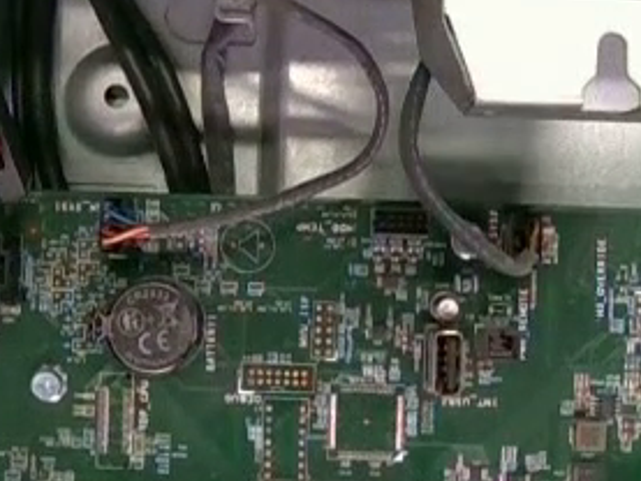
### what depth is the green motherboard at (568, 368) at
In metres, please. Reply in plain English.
From where the picture was taken, the green motherboard at (568, 368) is about 0.209 m away.

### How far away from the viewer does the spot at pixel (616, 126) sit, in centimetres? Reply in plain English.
The z-distance from the camera to the spot at pixel (616, 126) is 22.3 cm.

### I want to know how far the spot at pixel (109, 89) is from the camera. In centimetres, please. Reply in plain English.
The range from the camera to the spot at pixel (109, 89) is 22.9 cm.

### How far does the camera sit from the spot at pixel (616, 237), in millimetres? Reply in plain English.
From the lens, the spot at pixel (616, 237) is about 210 mm away.

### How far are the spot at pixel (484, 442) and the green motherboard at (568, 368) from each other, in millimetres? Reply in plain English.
The Euclidean distance from the spot at pixel (484, 442) to the green motherboard at (568, 368) measures 26 mm.

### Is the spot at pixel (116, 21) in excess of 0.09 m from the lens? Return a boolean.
true

